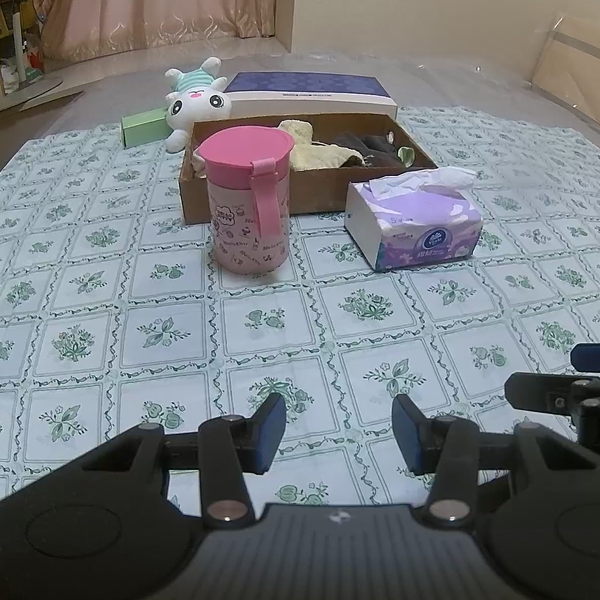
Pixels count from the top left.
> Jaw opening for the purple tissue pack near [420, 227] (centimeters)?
about 8.5 centimeters
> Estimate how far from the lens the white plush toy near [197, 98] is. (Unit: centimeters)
about 56.9 centimeters
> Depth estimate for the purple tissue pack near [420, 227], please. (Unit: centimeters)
about 38.9 centimeters
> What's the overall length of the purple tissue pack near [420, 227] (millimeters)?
about 163 millimeters
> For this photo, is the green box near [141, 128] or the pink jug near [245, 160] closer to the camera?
the pink jug
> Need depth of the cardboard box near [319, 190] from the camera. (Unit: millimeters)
about 458 millimeters
